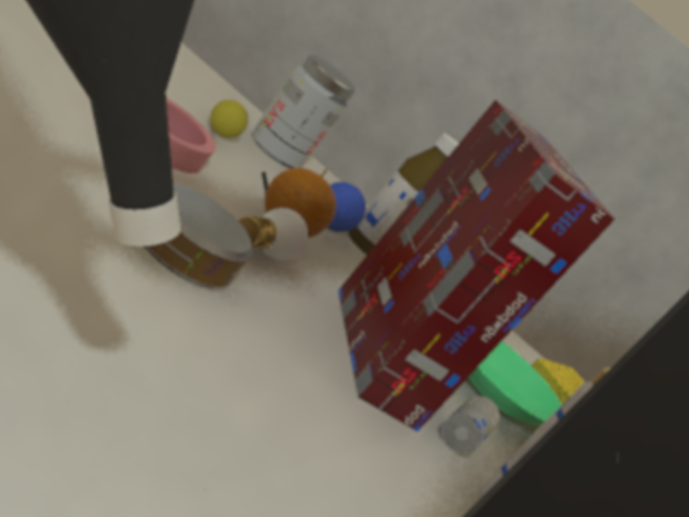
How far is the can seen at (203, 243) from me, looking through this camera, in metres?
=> It's roughly 0.65 metres from the lens.
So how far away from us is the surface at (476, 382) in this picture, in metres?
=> The depth is 0.84 metres.
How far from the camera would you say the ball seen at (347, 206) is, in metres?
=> The camera is 0.93 metres from the ball seen at (347, 206).
